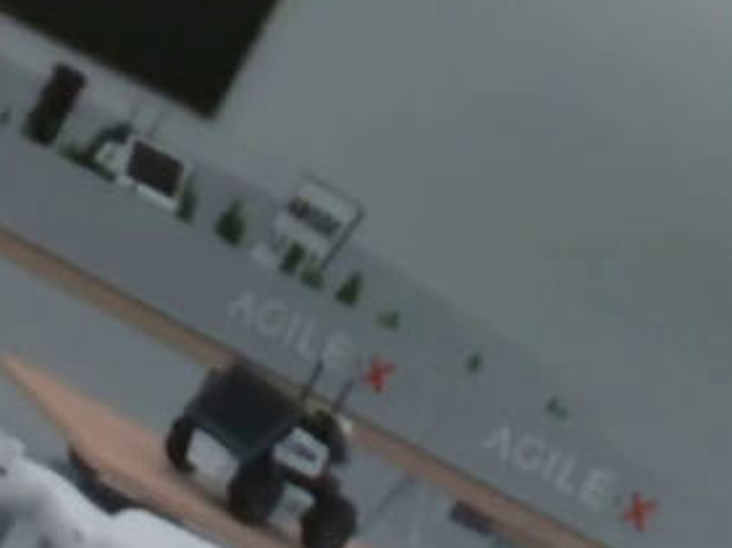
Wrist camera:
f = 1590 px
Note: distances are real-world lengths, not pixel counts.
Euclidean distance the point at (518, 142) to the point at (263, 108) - 37 mm
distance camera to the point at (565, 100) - 206 mm
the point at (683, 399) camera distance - 191 mm
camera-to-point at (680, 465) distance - 190 mm
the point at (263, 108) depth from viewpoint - 221 mm
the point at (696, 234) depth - 196 mm
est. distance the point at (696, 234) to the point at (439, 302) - 34 mm
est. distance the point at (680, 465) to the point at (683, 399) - 8 mm
